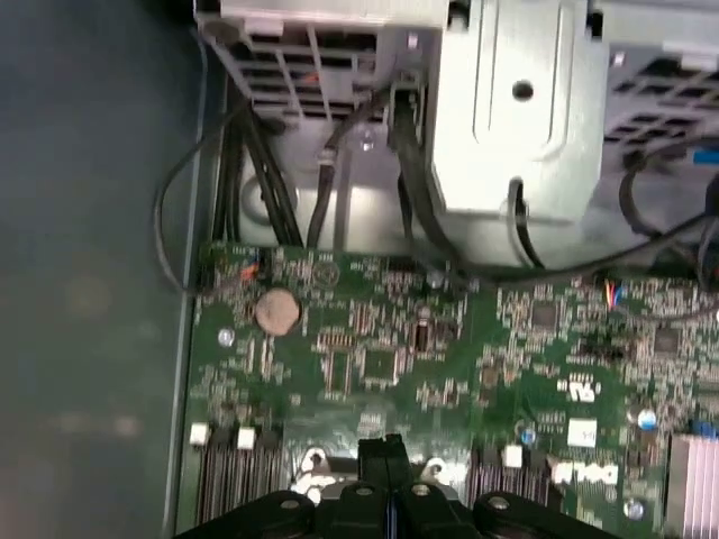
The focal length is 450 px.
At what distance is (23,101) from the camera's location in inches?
3.97

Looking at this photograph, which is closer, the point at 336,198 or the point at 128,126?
the point at 128,126

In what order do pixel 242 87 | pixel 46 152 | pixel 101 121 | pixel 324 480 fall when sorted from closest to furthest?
pixel 46 152, pixel 101 121, pixel 242 87, pixel 324 480

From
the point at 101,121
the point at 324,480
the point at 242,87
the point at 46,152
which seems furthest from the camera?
the point at 324,480

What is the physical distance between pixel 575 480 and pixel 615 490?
1.9 centimetres

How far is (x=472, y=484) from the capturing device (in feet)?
0.667

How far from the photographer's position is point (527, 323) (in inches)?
8.11

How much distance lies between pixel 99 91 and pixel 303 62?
0.220 feet

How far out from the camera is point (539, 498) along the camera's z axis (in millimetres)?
193

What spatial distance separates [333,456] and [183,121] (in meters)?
0.161

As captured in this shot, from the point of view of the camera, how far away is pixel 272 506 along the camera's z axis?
9.9 centimetres

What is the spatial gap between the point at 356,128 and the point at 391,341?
103 mm

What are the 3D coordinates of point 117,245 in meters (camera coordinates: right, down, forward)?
(-0.078, -0.009, 0.144)

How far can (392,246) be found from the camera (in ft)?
0.723

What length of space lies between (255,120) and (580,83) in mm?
143

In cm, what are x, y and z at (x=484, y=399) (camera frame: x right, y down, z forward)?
(5.9, 5.8, 20.6)

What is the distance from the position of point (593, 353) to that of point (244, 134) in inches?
7.68

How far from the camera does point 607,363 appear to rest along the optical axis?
0.205 meters

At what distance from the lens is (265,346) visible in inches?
8.16

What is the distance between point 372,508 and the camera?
99 mm

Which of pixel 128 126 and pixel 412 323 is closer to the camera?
pixel 128 126

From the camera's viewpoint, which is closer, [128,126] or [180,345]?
[128,126]

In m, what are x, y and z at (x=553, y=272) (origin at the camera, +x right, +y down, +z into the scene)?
(0.088, -0.001, 0.201)
